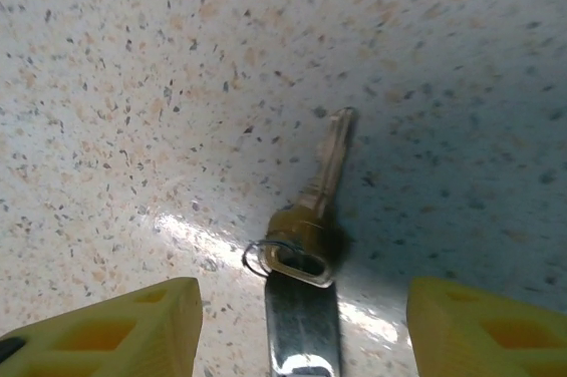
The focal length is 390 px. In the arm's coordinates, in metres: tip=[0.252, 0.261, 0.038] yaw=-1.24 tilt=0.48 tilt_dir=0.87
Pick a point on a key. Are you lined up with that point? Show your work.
Key: at (326, 171)
Spot straight below the gripper: (322, 266)
Error right in the image ≈ 0.001 m
Error up in the image ≈ 0.027 m
Image right, in the arm's axes = (cos(yaw), sin(yaw)) = (cos(-1.24), sin(-1.24)) = (0.325, -0.946)
Image up, in the arm's axes = (-sin(yaw), cos(yaw)) = (0.946, 0.325)
Move = error right × image right + error up × image up = 0.001 × (0.325, -0.946) + 0.027 × (0.946, 0.325) = (0.026, 0.008) m
New position = tip + move = (0.252, 0.261) + (0.026, 0.008) = (0.278, 0.269) m
Length of the move = √(0.026² + 0.008²) = 0.027 m
Lined up (within 0.02 m)? 0.027 ≥ 0.02, so no
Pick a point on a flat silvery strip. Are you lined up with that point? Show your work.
Flat silvery strip: at (302, 334)
Spot straight below the gripper: (322, 266)
Error right in the image ≈ -0.007 m
Error up in the image ≈ -0.022 m
Image right, in the arm's axes = (cos(yaw), sin(yaw)) = (cos(-1.24), sin(-1.24)) = (0.325, -0.946)
Image up, in the arm's axes = (-sin(yaw), cos(yaw)) = (0.946, 0.325)
Move = error right × image right + error up × image up = -0.007 × (0.325, -0.946) + (-0.022) × (0.946, 0.325) = (-0.023, -0.001) m
New position = tip + move = (0.252, 0.261) + (-0.023, -0.001) = (0.229, 0.260) m
Length of the move = √((-0.023)² + (-0.001)²) = 0.023 m
Lined up (within 0.02 m)? 0.023 ≥ 0.02, so no
